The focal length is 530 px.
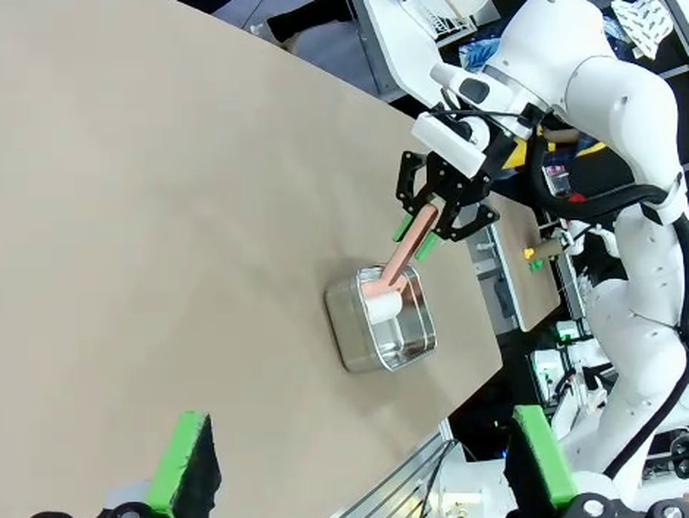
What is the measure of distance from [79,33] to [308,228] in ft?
1.141

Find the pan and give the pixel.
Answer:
(378, 333)

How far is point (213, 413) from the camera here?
42.3 centimetres

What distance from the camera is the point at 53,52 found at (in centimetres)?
38.3

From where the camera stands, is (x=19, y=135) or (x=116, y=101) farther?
(x=116, y=101)

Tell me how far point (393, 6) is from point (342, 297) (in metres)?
1.170

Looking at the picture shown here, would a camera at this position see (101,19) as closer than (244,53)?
Yes

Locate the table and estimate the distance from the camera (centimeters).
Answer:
(65, 209), 36.1 centimeters

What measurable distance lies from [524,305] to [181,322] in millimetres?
1871

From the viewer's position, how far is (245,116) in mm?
603

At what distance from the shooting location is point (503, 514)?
95.5cm

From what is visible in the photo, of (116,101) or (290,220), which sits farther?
(290,220)

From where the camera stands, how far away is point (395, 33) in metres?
1.369

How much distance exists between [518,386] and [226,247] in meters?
1.735

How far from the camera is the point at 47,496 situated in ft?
0.903

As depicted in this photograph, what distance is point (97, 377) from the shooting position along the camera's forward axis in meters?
0.342

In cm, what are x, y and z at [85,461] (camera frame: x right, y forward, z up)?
(-17.3, 30.9, -13.3)

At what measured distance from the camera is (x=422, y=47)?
5.217ft

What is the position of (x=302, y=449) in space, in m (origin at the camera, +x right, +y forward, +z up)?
(-0.042, 0.503, -0.188)
